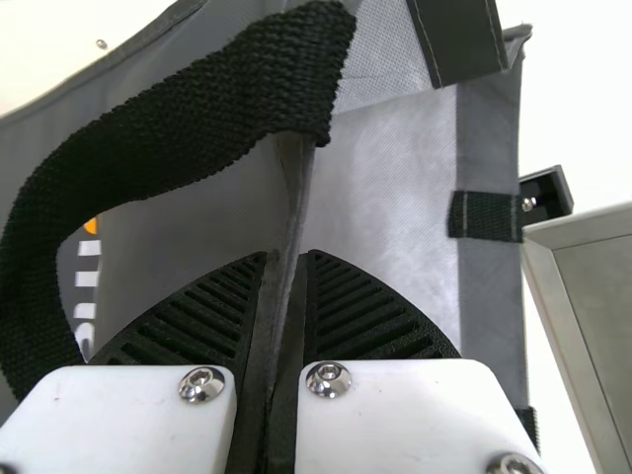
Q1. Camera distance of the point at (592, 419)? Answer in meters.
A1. 0.518 m

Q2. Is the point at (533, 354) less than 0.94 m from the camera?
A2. Yep

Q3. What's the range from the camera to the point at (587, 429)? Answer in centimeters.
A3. 52.7 cm

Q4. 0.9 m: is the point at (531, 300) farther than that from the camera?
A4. Nope

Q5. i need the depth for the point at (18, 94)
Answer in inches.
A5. 19.4 in

